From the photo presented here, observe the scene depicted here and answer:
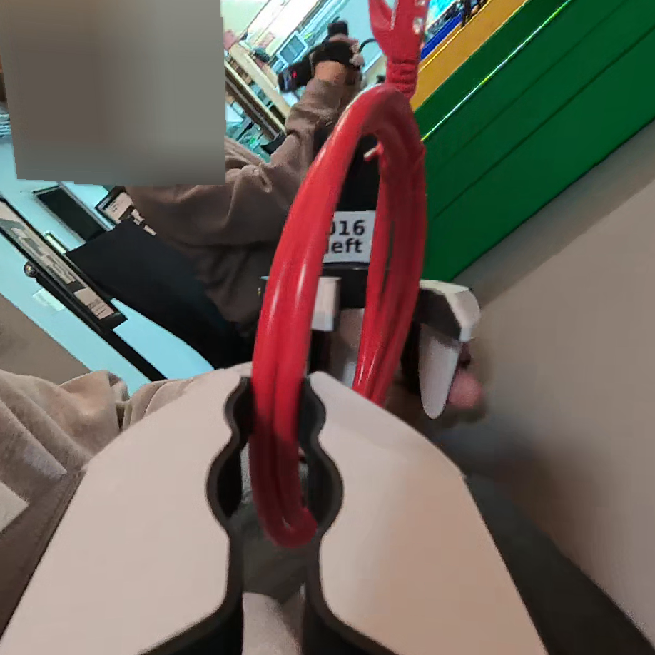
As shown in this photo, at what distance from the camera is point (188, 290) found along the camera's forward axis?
1.393 meters

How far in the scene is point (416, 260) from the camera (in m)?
0.197

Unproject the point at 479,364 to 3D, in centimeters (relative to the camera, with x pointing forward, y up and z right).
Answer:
(35.4, -2.5, 8.8)

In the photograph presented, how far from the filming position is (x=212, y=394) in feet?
0.379

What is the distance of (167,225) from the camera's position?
119.0 cm

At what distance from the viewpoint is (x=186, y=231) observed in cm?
118.5

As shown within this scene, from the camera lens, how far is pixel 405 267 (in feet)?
0.646

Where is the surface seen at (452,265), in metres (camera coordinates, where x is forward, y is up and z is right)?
(0.488, 0.045, 0.096)

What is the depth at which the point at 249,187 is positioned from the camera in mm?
1099

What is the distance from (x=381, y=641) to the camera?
0.065 meters

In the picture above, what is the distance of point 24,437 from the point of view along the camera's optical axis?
373mm
